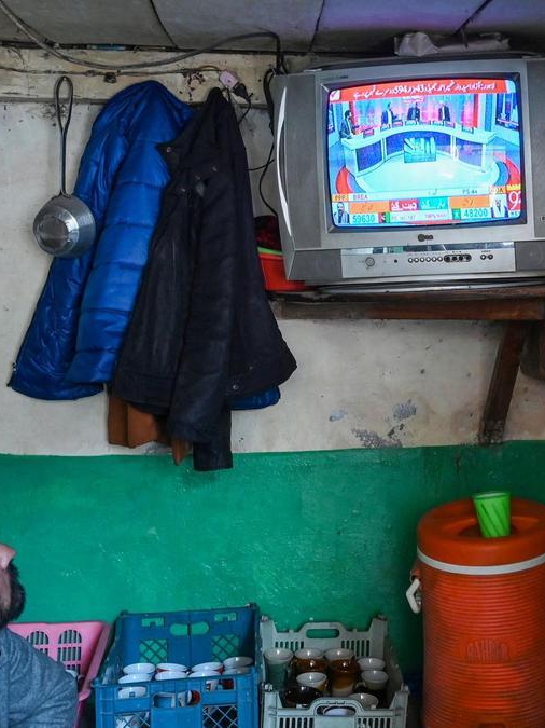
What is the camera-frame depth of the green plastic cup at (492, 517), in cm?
260.4
